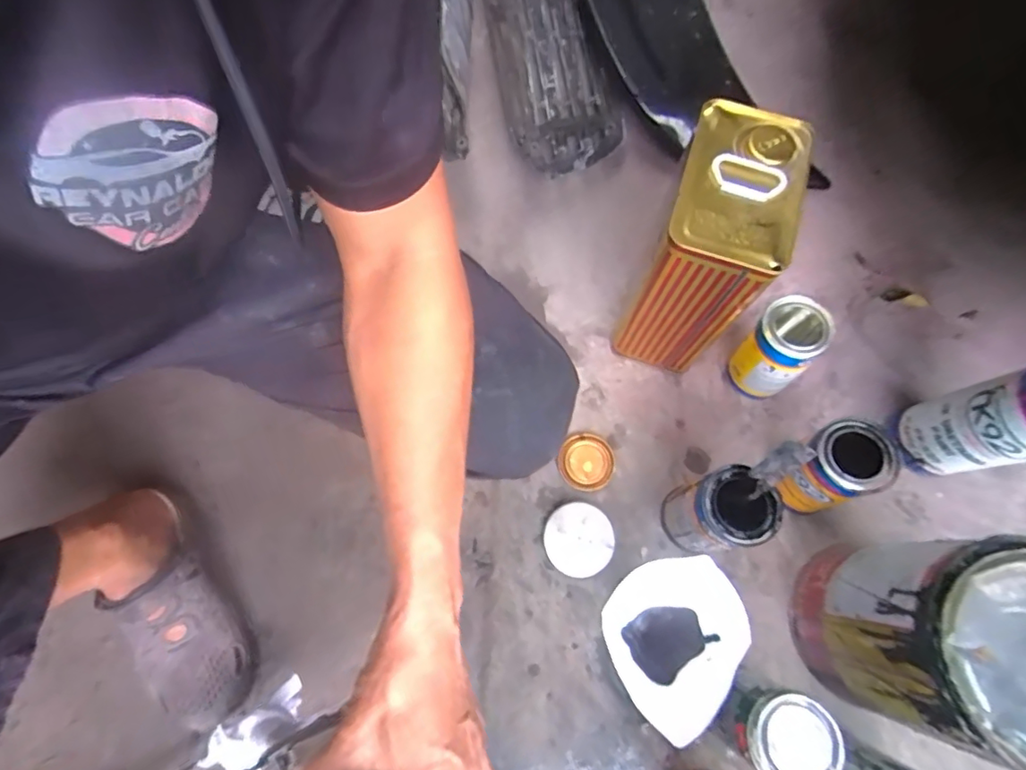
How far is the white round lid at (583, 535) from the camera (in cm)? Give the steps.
Endpoints: (578, 501), (578, 579)
Physical size ~ 8.7 cm
Size in pixels = 579 - 501 = 78 px
Focal length ~ 530 px
Distance = focal length * physical size / size in pixels = 530 * 8.7 / 78 = 59.1 cm
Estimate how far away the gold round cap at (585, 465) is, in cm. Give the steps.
Endpoints: (585, 432), (585, 492)
Physical size ~ 7.1 cm
Size in pixels = 492 - 432 = 60 px
Distance = focal length * physical size / size in pixels = 530 * 7.1 / 60 = 62.7 cm
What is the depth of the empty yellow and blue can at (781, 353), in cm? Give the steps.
Endpoints: (815, 301), (745, 395)
Physical size ~ 13.6 cm
Size in pixels = sqrt((815 - 745)**2 + (395 - 301)**2) = 117 px
Distance = focal length * physical size / size in pixels = 530 * 13.6 / 117 = 61.6 cm
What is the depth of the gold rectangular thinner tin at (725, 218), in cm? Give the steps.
Endpoints: (775, 113), (673, 371)
Physical size ~ 30.3 cm
Size in pixels = sqrt((775 - 673)**2 + (371 - 113)**2) = 277 px
Distance = focal length * physical size / size in pixels = 530 * 30.3 / 277 = 58.0 cm
